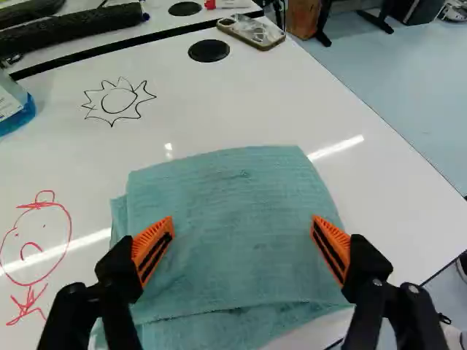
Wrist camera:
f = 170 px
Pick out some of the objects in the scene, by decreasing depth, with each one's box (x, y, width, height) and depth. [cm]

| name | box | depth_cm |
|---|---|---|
| phone case | [217, 14, 68, 37] | 37.9 |
| teal cloth towel | [111, 147, 237, 203] | 16.5 |

